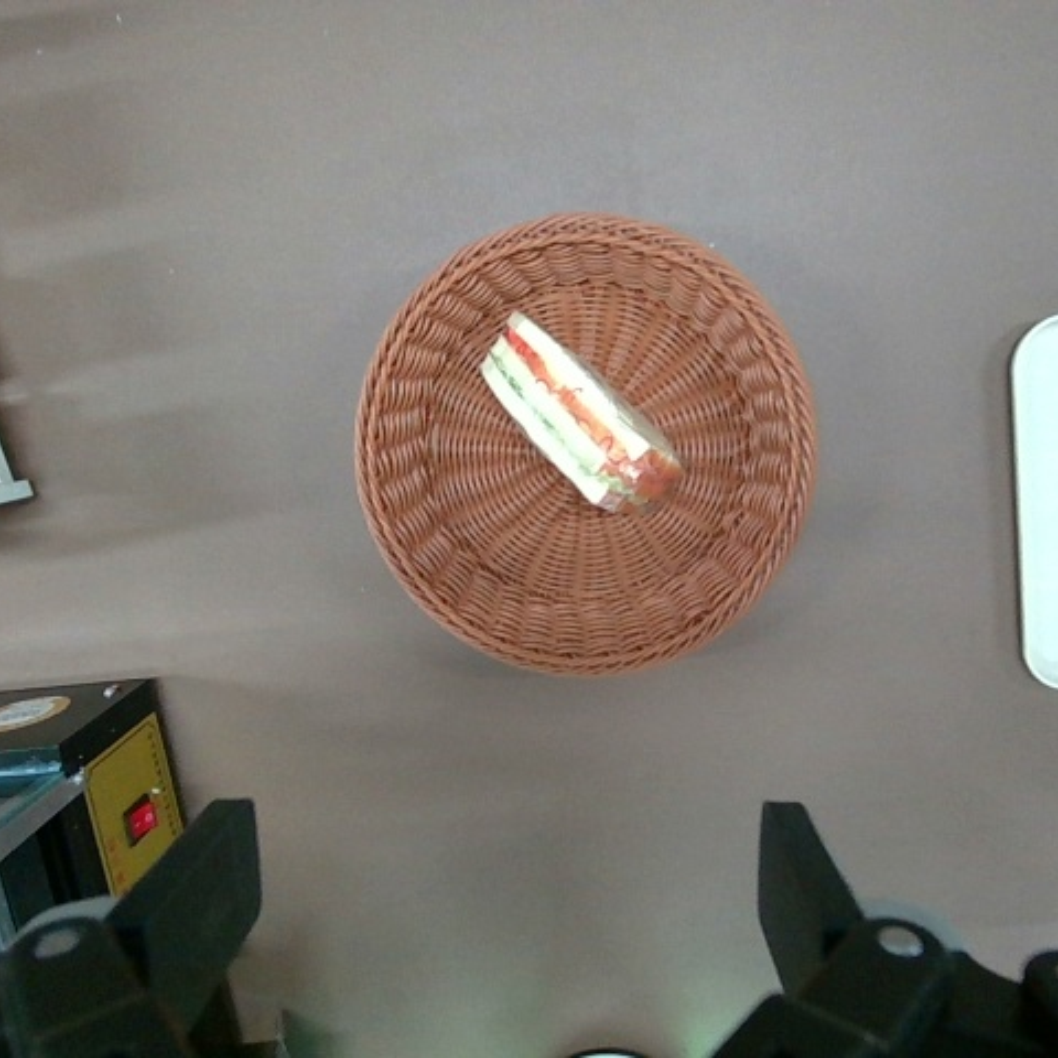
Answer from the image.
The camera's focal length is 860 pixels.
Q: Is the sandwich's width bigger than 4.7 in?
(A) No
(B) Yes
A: (A) No
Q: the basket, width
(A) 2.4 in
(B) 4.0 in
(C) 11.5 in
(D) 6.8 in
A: (C) 11.5 in
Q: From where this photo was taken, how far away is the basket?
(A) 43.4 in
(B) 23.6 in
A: (B) 23.6 in
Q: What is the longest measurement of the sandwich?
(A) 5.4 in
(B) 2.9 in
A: (A) 5.4 in
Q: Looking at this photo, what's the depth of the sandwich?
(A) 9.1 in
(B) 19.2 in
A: (B) 19.2 in
